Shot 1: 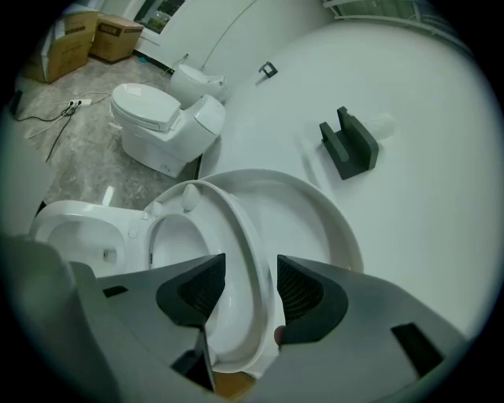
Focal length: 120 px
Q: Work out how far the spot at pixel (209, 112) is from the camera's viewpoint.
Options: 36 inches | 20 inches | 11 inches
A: 20 inches
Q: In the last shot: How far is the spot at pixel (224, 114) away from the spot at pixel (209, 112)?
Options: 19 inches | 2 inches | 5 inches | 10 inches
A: 5 inches
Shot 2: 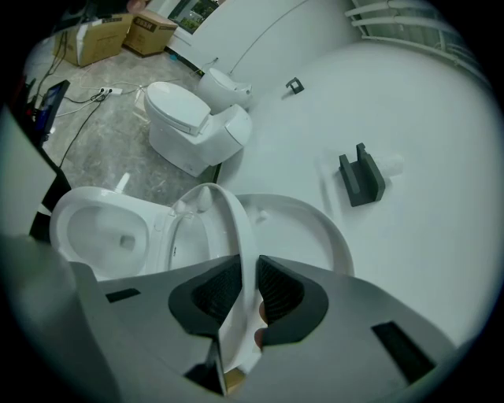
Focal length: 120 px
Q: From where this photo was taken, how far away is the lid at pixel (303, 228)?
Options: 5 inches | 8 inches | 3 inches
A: 8 inches
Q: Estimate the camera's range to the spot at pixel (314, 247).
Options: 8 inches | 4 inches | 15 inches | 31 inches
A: 8 inches
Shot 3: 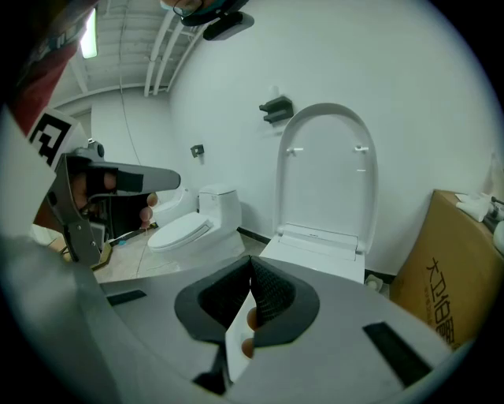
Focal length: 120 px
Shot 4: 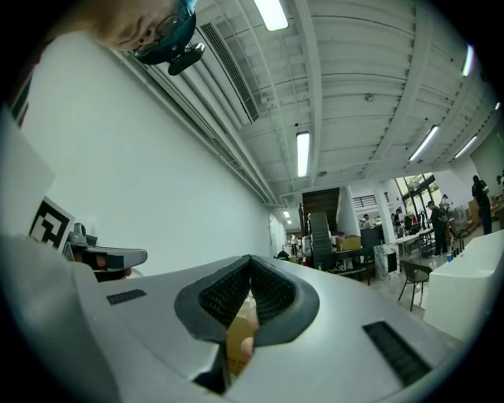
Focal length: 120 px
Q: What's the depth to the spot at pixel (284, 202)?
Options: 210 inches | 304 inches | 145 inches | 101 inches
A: 145 inches
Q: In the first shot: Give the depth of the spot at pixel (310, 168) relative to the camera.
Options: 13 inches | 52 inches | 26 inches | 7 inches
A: 13 inches
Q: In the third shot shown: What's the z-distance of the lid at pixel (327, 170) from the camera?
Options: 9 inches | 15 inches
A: 15 inches
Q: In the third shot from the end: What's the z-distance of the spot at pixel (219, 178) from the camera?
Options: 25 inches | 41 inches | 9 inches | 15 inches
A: 41 inches
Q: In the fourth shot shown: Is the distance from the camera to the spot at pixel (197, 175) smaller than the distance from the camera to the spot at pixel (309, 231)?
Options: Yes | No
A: Yes
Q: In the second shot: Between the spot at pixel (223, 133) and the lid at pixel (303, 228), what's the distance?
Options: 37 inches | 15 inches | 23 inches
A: 23 inches
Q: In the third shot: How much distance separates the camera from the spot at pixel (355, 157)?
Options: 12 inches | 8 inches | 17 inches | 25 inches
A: 12 inches
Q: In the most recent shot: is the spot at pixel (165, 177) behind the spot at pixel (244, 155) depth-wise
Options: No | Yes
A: No
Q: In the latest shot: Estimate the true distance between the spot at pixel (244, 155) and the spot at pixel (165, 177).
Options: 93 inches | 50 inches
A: 50 inches
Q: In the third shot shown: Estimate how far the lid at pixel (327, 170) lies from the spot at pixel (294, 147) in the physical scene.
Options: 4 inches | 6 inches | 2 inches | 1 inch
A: 6 inches
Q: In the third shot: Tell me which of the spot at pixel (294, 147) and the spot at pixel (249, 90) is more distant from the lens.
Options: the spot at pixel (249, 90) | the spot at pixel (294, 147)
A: the spot at pixel (249, 90)
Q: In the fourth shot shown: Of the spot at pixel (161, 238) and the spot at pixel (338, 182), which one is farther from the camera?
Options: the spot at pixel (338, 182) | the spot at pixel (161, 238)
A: the spot at pixel (338, 182)
